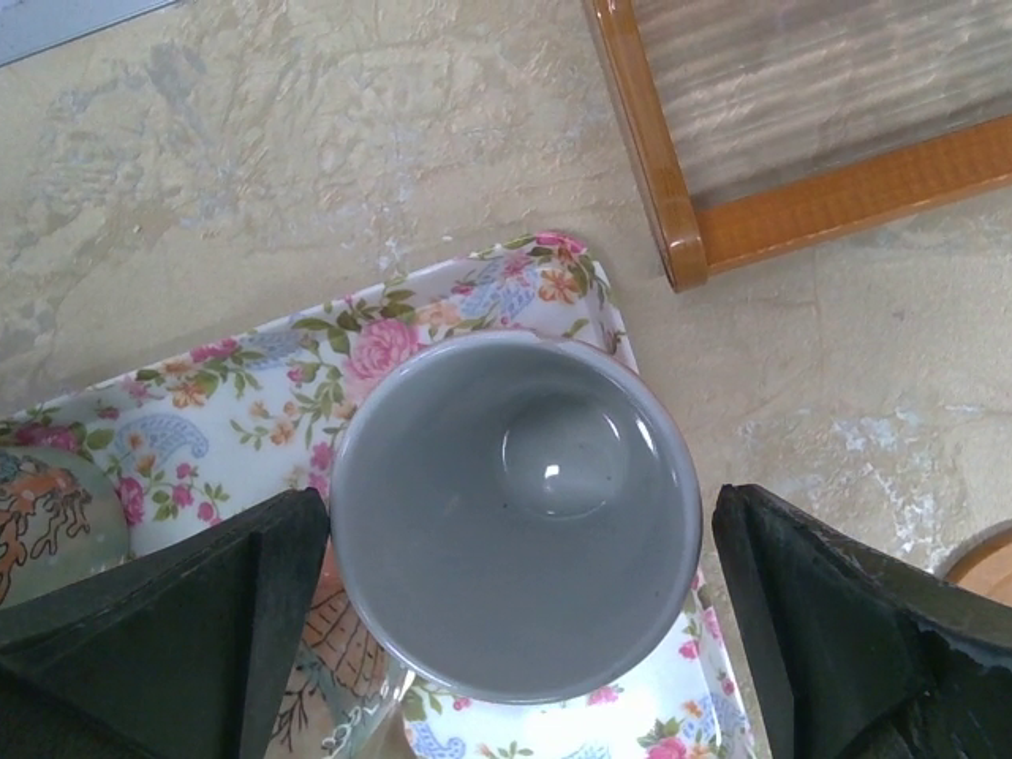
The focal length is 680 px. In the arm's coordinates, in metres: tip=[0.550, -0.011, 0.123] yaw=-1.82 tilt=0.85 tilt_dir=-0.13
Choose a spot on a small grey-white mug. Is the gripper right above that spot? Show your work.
Small grey-white mug: at (517, 498)
Where the gripper would land: (573, 456)
Gap right in the picture ~ -0.011 m
Gap up in the picture ~ -0.008 m
Picture right, in the arm's axes = (cos(yaw), sin(yaw)) = (cos(-1.82), sin(-1.82)) = (-0.247, -0.969)
Picture up, in the arm's axes = (-sin(yaw), cos(yaw)) = (0.969, -0.247)
Move = gap right * picture right + gap up * picture up = -0.011 * (-0.247, -0.969) + (-0.008) * (0.969, -0.247) = (-0.005, 0.013) m
New position = tip + move = (0.550, -0.011) + (-0.005, 0.013) = (0.545, 0.002) m
Distance to move = sqrt((-0.005)**2 + 0.013**2) = 0.014 m
Lined up (within 0.02 m)? 0.014 < 0.02, so yes
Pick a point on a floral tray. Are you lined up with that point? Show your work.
Floral tray: at (206, 430)
Where the gripper would land: (573, 456)
Gap right in the picture ~ -0.143 m
Gap up in the picture ~ 0.007 m
Picture right, in the arm's axes = (cos(yaw), sin(yaw)) = (cos(-1.82), sin(-1.82)) = (-0.247, -0.969)
Picture up, in the arm's axes = (-sin(yaw), cos(yaw)) = (0.969, -0.247)
Move = gap right * picture right + gap up * picture up = -0.143 * (-0.247, -0.969) + 0.007 * (0.969, -0.247) = (0.042, 0.137) m
New position = tip + move = (0.550, -0.011) + (0.042, 0.137) = (0.592, 0.126) m
Distance to move = sqrt(0.042**2 + 0.137**2) = 0.143 m
Lined up (within 0.02 m)? 0.143 >= 0.02, so no
